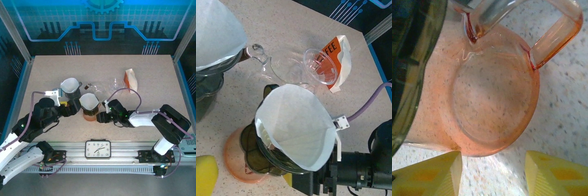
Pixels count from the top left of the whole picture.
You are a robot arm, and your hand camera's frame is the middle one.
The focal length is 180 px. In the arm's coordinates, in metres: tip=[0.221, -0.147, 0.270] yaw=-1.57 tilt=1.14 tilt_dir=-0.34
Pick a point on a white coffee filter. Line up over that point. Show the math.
White coffee filter: pixel (294, 123)
Going straight down, the gripper lands at: (206, 195)
Offset right in the image ≈ 0.050 m
Offset up in the image ≈ 0.073 m
Image right, in the arm's axes = (cos(yaw), sin(yaw)) = (cos(-1.57), sin(-1.57)) = (0.001, -1.000)
Image up, in the arm's axes = (-sin(yaw), cos(yaw)) = (1.000, 0.001)
Move = offset right * image right + offset up * image up = 0.050 * (0.001, -1.000) + 0.073 * (1.000, 0.001) = (0.073, -0.050) m
Goal = tip + move = (0.221, -0.147) + (0.073, -0.050) = (0.294, -0.197) m
Distance to move = sqrt(0.073^2 + (-0.050)^2) = 0.088 m
Already lined up (within 0.02 m)? 0.088 >= 0.02, so no
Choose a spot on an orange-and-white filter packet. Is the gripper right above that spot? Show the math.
Orange-and-white filter packet: pixel (340, 58)
Going straight down, the gripper lands at: (206, 195)
Offset right in the image ≈ 0.232 m
Offset up in the image ≈ 0.344 m
Image right, in the arm's axes = (cos(yaw), sin(yaw)) = (cos(-1.57), sin(-1.57)) = (0.001, -1.000)
Image up, in the arm's axes = (-sin(yaw), cos(yaw)) = (1.000, 0.001)
Move = offset right * image right + offset up * image up = 0.232 * (0.001, -1.000) + 0.344 * (1.000, 0.001) = (0.344, -0.232) m
Goal = tip + move = (0.221, -0.147) + (0.344, -0.232) = (0.565, -0.379) m
Distance to move = sqrt(0.344^2 + (-0.232)^2) = 0.415 m
Lined up (within 0.02 m)? 0.415 >= 0.02, so no
